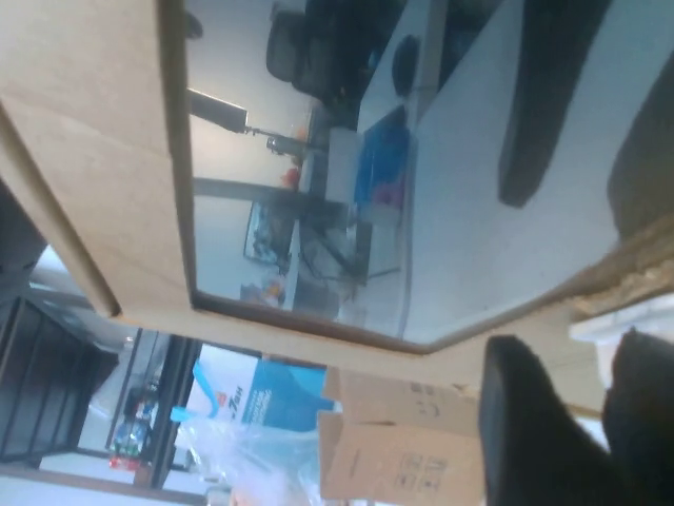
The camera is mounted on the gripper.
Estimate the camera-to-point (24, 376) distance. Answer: 201.0 cm
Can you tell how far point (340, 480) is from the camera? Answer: 51.8 cm
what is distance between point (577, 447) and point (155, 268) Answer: 11.8 cm
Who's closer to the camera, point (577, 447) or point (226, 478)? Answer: Point (577, 447)
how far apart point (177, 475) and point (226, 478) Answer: 109.5 cm
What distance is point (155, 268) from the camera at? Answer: 16.7 cm
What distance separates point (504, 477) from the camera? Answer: 7.2 cm
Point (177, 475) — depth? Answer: 202.9 cm
